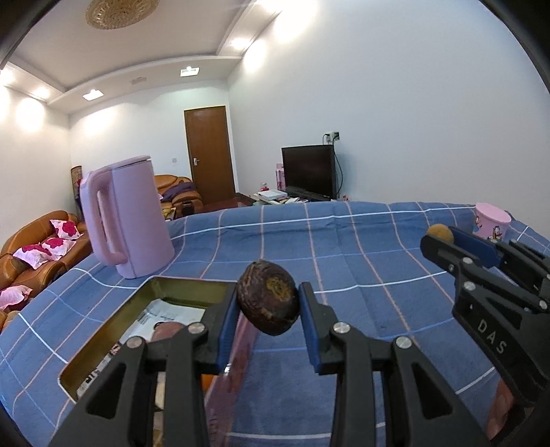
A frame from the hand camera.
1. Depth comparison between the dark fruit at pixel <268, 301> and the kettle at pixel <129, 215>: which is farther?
The kettle.
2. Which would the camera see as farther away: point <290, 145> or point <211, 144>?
Point <211, 144>.
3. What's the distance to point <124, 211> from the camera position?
29.6 cm.
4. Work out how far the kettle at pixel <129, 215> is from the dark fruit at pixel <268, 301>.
32.1 cm.
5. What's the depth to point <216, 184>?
421.1 cm.
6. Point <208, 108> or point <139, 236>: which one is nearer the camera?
Point <139, 236>.
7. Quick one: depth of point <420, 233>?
35.0 cm.
